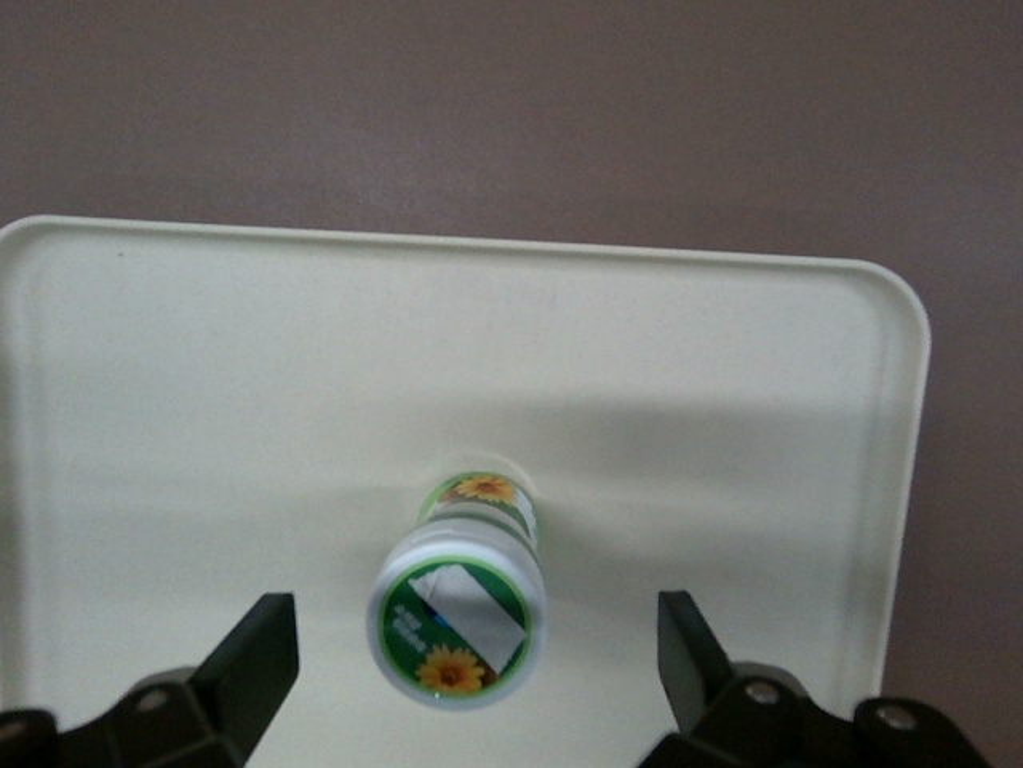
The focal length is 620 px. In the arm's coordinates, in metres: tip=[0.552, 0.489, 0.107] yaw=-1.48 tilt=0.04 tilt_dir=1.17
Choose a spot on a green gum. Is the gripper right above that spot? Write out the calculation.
Green gum: pixel (457, 616)
Where the gripper would land: (488, 559)
Gap right in the picture ≈ -0.010 m
Gap up in the picture ≈ -0.017 m
Picture right, in the arm's axes = (cos(yaw), sin(yaw)) = (cos(-1.48), sin(-1.48)) = (0.091, -0.996)
Picture up, in the arm's axes = (-sin(yaw), cos(yaw)) = (0.996, 0.091)
Move = gap right × picture right + gap up × picture up = -0.010 × (0.091, -0.996) + (-0.017) × (0.996, 0.091) = (-0.018, 0.008) m
Goal = tip + move = (0.552, 0.489) + (-0.018, 0.008) = (0.534, 0.497) m
Length of the move = √((-0.018)² + 0.008²) = 0.01970 m
Lined up (within 0.02 m)? 0.01970 < 0.02, so yes
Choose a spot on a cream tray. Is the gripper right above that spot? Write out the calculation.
Cream tray: pixel (240, 352)
Where the gripper would land: (488, 559)
Gap right in the picture ≈ -0.110 m
Gap up in the picture ≈ 0.057 m
Picture right, in the arm's axes = (cos(yaw), sin(yaw)) = (cos(-1.48), sin(-1.48)) = (0.091, -0.996)
Picture up, in the arm's axes = (-sin(yaw), cos(yaw)) = (0.996, 0.091)
Move = gap right × picture right + gap up × picture up = -0.110 × (0.091, -0.996) + 0.057 × (0.996, 0.091) = (0.047, 0.115) m
Goal = tip + move = (0.552, 0.489) + (0.047, 0.115) = (0.599, 0.604) m
Length of the move = √(0.047² + 0.115²) = 0.124 m
Lined up (within 0.02 m)? 0.124 ≥ 0.02, so no
